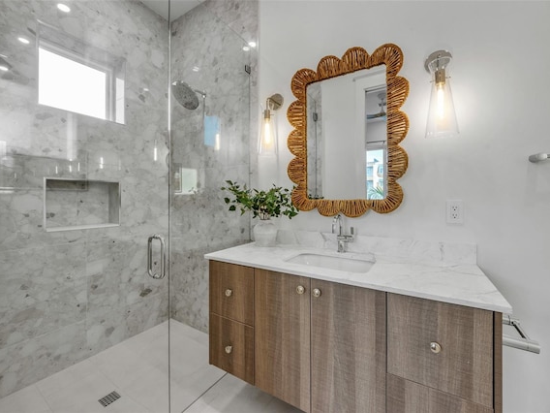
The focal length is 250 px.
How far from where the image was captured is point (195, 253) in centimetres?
167

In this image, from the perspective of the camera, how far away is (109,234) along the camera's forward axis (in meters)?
1.80

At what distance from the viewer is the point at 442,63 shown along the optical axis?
121cm

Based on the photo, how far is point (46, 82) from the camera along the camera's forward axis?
1.49 metres

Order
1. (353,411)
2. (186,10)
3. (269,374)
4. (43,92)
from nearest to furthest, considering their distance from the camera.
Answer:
1. (353,411)
2. (269,374)
3. (43,92)
4. (186,10)

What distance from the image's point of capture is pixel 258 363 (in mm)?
1257

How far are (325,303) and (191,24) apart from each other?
2061 mm

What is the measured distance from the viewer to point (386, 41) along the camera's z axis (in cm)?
142

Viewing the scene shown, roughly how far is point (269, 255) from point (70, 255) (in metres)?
1.30

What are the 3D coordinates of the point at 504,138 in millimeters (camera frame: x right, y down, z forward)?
(1080, -321, 1170)

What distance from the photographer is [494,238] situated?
1192 mm

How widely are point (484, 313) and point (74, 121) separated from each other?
230 cm

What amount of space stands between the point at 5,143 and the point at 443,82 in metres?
2.25

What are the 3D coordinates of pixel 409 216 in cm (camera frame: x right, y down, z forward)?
(74, 6, 138)

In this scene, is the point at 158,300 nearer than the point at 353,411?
No

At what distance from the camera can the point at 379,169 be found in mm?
1453

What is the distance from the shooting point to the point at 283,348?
1175 millimetres

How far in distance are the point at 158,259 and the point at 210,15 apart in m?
1.87

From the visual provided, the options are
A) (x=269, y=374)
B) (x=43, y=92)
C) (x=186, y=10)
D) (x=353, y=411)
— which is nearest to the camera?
(x=353, y=411)

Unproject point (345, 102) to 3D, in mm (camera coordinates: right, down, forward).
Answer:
(439, -650, 1556)

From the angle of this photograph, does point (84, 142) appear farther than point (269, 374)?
Yes

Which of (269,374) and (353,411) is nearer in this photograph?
(353,411)

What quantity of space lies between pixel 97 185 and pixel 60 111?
1.61 ft
